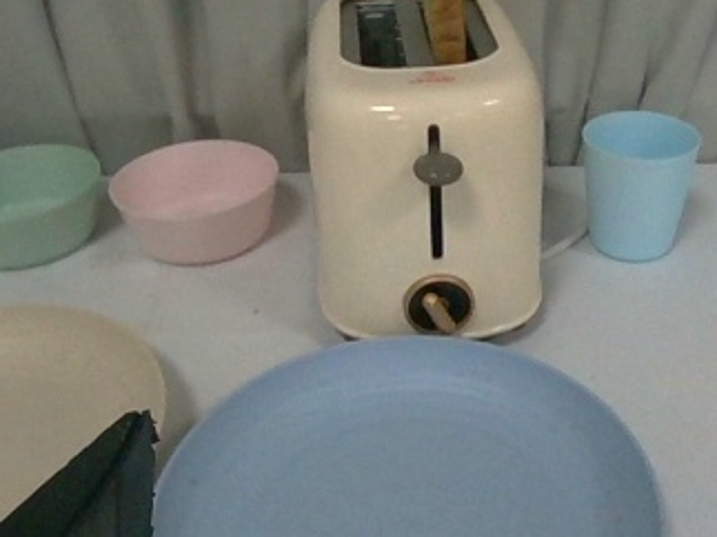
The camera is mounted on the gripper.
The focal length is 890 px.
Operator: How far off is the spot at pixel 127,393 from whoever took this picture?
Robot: 49.5 cm.
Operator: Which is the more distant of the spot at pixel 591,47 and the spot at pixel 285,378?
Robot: The spot at pixel 591,47.
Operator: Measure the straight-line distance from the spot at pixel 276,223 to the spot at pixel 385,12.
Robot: 17.9 cm.
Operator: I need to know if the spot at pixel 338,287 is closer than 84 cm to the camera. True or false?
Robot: True.
